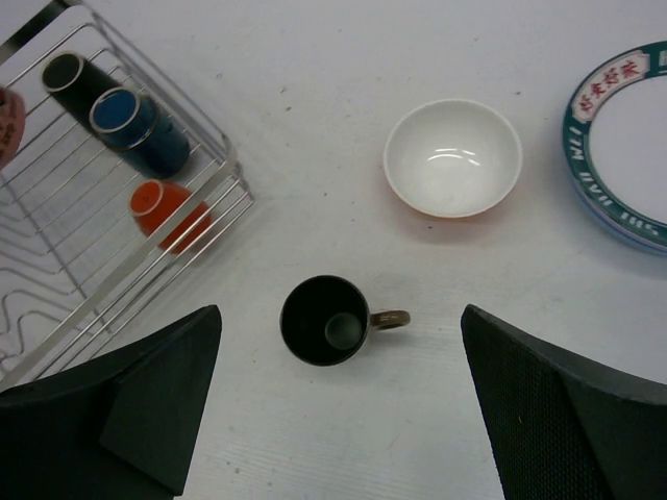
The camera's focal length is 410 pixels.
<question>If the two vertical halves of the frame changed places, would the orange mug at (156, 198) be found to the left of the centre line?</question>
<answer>no</answer>
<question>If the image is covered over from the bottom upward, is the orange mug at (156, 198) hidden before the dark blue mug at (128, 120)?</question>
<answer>yes</answer>
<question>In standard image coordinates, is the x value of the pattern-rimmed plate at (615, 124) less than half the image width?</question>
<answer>no</answer>
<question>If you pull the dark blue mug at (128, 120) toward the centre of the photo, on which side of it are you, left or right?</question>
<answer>right</answer>
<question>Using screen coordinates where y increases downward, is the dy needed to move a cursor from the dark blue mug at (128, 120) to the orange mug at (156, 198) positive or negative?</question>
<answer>positive</answer>
